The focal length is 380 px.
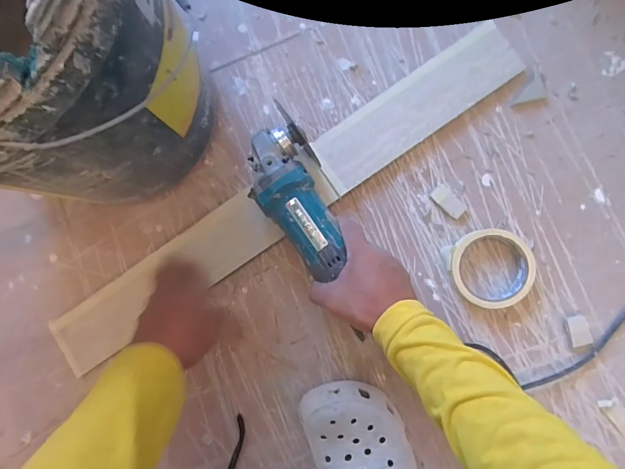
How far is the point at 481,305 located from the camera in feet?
1.554

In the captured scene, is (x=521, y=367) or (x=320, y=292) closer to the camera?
(x=320, y=292)

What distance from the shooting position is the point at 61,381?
1.705ft

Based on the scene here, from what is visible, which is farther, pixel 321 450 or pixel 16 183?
pixel 321 450

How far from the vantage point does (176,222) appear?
52.8cm

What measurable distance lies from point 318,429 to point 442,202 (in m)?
0.315

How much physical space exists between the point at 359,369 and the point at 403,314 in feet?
0.529

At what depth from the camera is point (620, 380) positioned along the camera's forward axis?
46.7 cm

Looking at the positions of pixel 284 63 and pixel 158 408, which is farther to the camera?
pixel 284 63

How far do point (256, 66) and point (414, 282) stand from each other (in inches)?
14.39

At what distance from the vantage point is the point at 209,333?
15.46 inches

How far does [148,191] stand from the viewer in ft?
1.548

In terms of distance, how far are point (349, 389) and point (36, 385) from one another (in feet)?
1.425

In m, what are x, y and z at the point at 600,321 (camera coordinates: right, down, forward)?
(0.357, 0.108, 0.474)

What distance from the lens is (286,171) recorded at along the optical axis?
1.403 ft

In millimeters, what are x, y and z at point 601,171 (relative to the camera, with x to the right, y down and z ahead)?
(367, -80, 485)

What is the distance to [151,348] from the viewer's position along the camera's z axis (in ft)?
1.130

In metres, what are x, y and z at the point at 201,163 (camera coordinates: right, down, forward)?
(-0.153, -0.099, 0.530)

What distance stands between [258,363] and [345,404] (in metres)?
0.128

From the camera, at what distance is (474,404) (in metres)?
0.305

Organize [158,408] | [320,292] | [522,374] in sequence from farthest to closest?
[522,374]
[320,292]
[158,408]

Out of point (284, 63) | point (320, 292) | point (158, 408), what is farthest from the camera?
point (284, 63)

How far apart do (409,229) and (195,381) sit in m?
0.346
